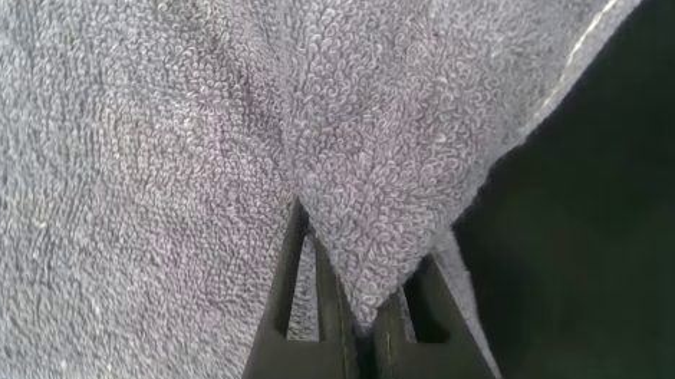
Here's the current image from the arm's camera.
the spot at pixel (671, 343) z-depth (inches): 5.5
estimated 3D distance, the spot at pixel (628, 333) to the spot at pixel (559, 306) (inches): 0.9
distance the spot at pixel (644, 259) to the spot at pixel (659, 180) (inches): 0.9
depth at the spot at pixel (659, 180) (inches): 5.1
the spot at pixel (553, 193) depth (inches): 5.2
the spot at pixel (559, 306) distance to camera (inches): 5.4
3D distance between the spot at pixel (553, 193) and the spot at pixel (652, 27) (inches): 1.8
